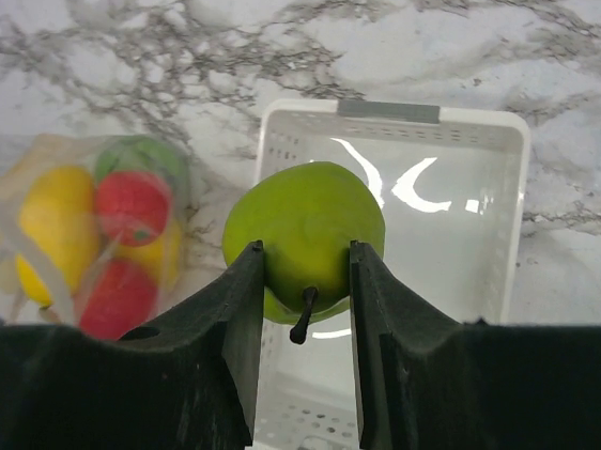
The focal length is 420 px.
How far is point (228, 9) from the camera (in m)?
0.461
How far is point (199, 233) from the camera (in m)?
0.463
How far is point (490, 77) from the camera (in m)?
0.378
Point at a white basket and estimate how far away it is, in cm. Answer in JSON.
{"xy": [444, 169], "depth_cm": 38.7}
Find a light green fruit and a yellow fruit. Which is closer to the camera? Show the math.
Light green fruit: pixel (306, 212), depth: about 15.6 cm
Yellow fruit: pixel (159, 258), depth: about 39.8 cm
Comparison: 15.6 < 39.8
Closer: light green fruit
